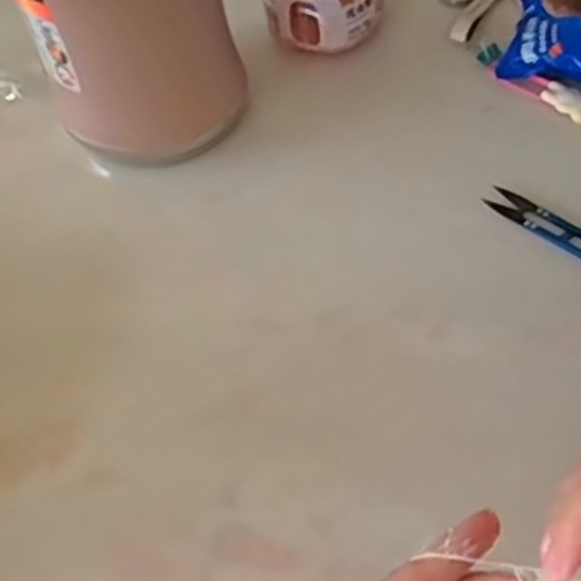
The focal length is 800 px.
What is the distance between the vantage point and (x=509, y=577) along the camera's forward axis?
0.274 meters

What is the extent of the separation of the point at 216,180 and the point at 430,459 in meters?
0.269

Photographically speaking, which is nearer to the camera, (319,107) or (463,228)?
(463,228)

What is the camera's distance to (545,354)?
0.470 metres

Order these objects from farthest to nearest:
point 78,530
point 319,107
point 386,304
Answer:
point 319,107 → point 386,304 → point 78,530

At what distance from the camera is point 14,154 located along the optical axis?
616mm

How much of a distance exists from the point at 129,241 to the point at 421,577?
347mm

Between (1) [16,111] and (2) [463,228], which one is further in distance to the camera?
(1) [16,111]

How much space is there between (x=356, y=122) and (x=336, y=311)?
0.170 m

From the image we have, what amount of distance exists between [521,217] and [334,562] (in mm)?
262

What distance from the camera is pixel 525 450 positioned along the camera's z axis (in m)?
0.436

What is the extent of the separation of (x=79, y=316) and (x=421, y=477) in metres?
0.238

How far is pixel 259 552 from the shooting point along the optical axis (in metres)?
0.431

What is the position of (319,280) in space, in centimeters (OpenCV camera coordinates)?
(2.0, -0.6, 52.9)

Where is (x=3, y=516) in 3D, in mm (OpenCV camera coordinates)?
(-152, 122, 461)

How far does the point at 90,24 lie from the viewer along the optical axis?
0.506 meters

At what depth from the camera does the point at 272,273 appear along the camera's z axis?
1.761 feet

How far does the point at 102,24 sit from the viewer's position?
507 millimetres

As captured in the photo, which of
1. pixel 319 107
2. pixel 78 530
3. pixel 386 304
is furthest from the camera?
pixel 319 107

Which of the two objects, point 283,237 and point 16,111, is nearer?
point 283,237

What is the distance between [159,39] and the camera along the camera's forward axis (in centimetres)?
52.6

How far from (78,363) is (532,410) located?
0.273 m

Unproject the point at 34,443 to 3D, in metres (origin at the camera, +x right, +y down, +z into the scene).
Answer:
(-0.142, 0.087, 0.482)
